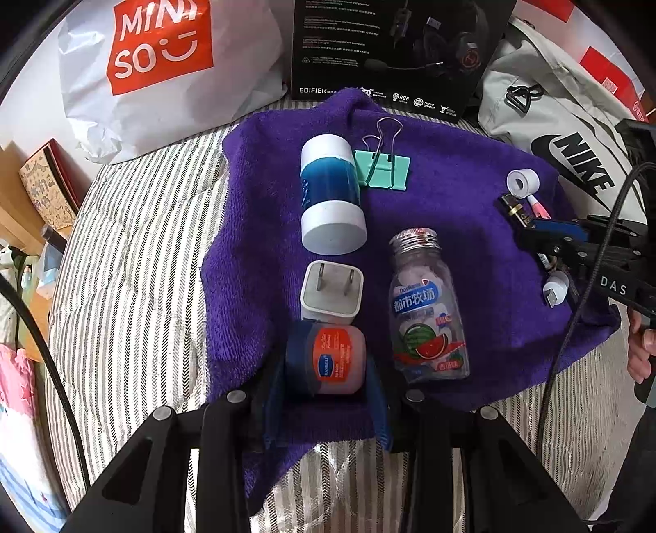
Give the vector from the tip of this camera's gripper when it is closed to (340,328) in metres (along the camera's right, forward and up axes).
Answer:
(0.008, -0.016, 0.015)

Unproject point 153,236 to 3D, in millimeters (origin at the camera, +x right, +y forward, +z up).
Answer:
(-126, 152, 35)

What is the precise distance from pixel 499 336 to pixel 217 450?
0.174m

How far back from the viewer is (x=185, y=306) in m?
0.138

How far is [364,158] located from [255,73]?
13.7cm

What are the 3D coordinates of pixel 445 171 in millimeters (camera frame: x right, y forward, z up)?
(109, 191, 101)

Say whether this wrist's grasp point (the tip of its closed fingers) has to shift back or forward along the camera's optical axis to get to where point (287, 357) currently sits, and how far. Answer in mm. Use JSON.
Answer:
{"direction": "back", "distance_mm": 24}

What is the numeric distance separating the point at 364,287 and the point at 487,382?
3.99 inches

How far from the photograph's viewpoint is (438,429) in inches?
2.41

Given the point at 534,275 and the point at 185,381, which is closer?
the point at 185,381

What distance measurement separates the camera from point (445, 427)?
61mm

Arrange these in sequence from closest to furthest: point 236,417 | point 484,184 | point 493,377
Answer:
point 236,417 → point 493,377 → point 484,184

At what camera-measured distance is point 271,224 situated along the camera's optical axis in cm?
14.4

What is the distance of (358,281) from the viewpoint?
11.5cm

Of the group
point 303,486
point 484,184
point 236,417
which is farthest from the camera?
point 484,184

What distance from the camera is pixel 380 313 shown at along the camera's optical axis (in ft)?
0.463

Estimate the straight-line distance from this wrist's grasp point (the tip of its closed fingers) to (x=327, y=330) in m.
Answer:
0.023

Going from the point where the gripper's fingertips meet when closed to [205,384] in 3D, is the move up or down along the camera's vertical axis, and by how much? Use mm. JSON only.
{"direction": "down", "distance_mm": 22}

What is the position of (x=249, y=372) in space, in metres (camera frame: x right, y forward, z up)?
(-0.030, 0.092, -0.035)

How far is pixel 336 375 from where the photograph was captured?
4.14 inches

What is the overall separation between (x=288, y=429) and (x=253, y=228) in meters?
0.099

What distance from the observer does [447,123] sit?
0.239m

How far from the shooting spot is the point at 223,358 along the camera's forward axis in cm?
9.2

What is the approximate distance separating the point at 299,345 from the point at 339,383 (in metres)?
0.024

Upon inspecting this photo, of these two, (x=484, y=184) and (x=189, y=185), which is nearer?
(x=189, y=185)

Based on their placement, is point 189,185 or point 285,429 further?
point 189,185

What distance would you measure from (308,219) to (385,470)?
0.147 m
